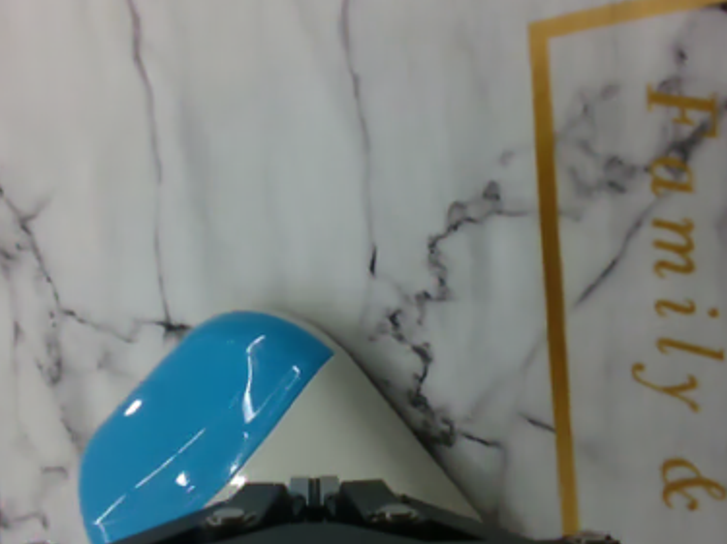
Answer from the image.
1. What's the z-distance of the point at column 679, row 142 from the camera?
That's 23.9 centimeters.
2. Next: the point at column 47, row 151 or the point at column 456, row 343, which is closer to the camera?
The point at column 456, row 343, I think.
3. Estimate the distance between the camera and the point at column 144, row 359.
Roughly 35.1 centimeters.
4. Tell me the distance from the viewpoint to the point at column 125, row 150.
32.8 centimeters or so.
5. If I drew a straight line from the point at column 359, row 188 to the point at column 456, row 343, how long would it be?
6.0 centimeters or so.
